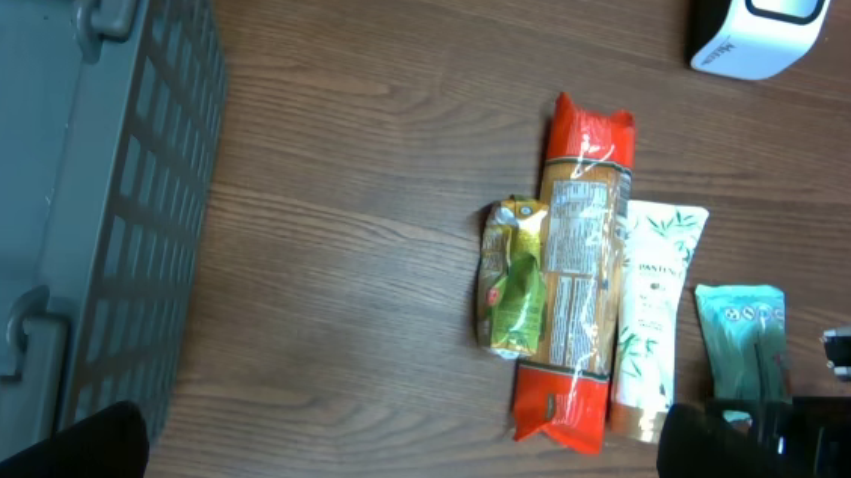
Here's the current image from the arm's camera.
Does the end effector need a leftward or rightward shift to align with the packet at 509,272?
right
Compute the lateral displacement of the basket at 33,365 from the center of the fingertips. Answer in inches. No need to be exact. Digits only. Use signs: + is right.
-4
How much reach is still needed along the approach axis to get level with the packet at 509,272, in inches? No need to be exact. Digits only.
11
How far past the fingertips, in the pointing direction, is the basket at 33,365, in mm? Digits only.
44
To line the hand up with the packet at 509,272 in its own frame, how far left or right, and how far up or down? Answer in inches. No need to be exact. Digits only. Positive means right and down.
(4, 5)
